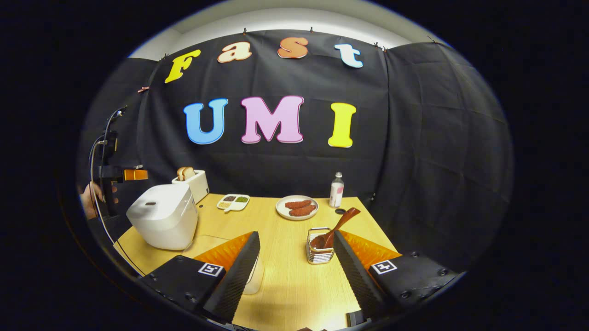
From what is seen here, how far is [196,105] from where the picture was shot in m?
0.689

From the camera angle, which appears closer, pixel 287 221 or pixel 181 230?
pixel 181 230

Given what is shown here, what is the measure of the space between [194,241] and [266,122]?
76.7 cm

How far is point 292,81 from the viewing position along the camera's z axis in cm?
75.0

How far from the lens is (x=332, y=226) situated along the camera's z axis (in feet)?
1.830

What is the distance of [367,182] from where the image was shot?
99.3 centimetres

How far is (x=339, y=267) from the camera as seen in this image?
0.331 m

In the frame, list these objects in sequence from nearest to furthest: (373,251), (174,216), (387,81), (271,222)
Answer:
(373,251) → (174,216) → (271,222) → (387,81)

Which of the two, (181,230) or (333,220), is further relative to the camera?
(333,220)

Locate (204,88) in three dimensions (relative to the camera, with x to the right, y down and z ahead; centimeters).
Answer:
(-58.5, -59.2, 66.4)

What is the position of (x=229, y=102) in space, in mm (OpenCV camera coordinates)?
(-389, -449, 728)

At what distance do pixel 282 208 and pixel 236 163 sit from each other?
0.416 m

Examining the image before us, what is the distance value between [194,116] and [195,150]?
250 millimetres

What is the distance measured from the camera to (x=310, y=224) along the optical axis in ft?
1.910

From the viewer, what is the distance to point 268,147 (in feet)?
2.763

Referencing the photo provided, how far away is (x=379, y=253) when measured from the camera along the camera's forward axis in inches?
3.11

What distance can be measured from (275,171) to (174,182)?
0.602m
